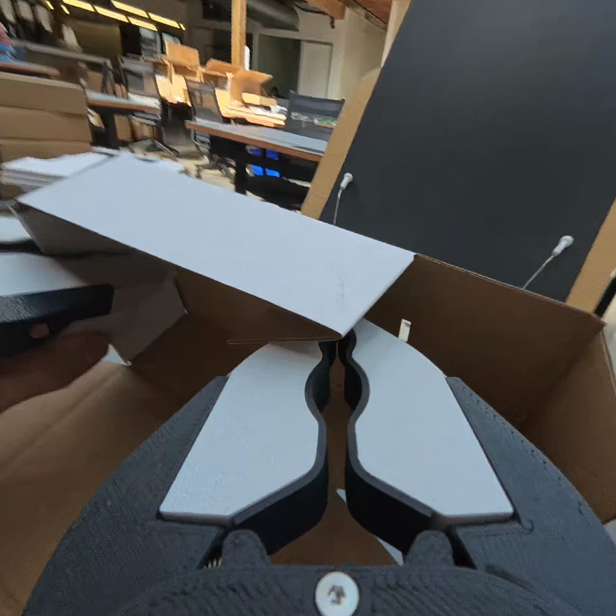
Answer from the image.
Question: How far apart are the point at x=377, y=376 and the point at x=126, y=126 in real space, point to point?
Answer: ~6319 mm.

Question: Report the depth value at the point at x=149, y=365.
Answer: ~251 mm.

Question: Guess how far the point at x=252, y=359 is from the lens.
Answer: ~103 mm.

